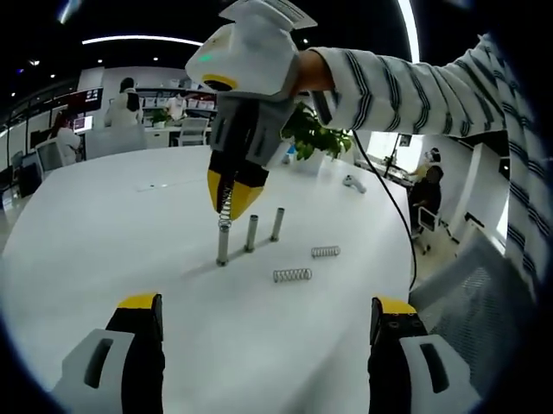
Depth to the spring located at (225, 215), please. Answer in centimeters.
Close to 19.8 centimeters.
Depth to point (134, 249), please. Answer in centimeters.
Close to 21.1 centimeters.
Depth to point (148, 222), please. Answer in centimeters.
Close to 27.4 centimeters.
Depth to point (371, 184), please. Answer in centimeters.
Close to 103.4 centimeters.
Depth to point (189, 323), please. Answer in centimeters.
Close to 14.7 centimeters.
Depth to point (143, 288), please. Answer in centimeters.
Close to 16.4 centimeters.
